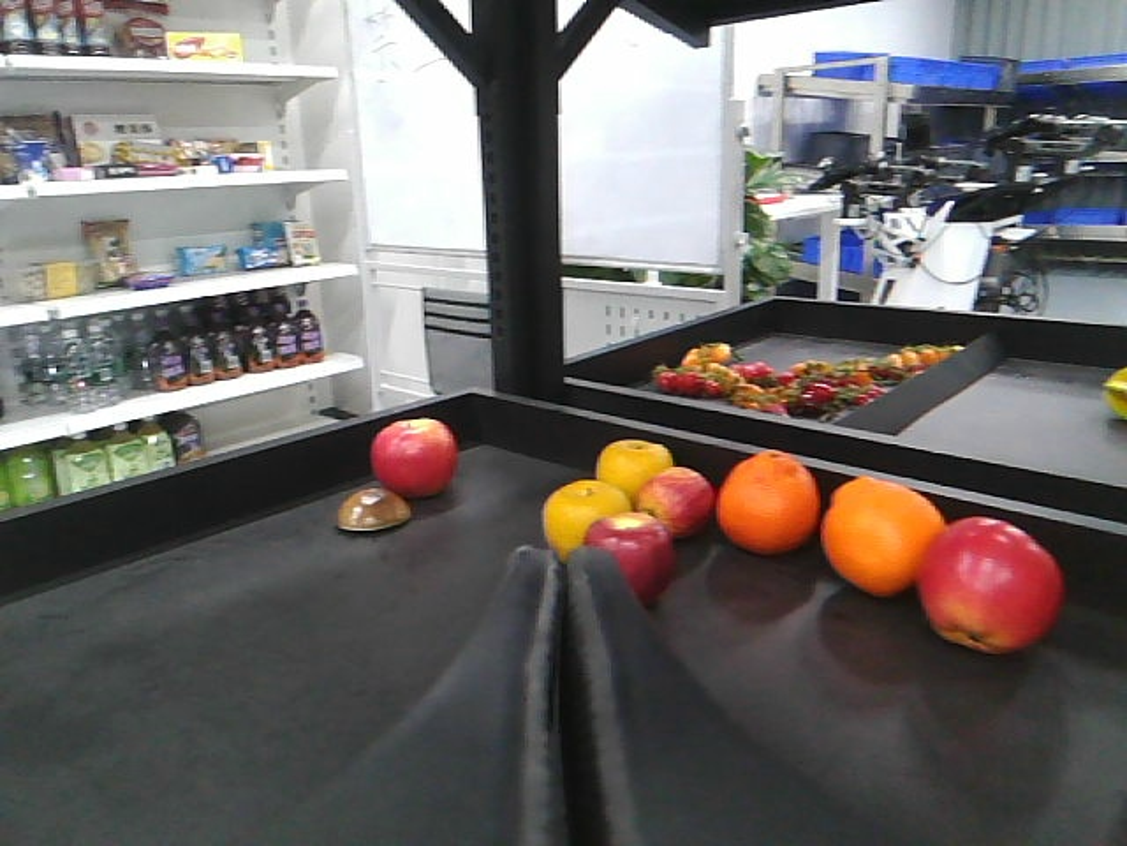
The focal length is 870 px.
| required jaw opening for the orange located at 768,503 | 9.0 centimeters. |
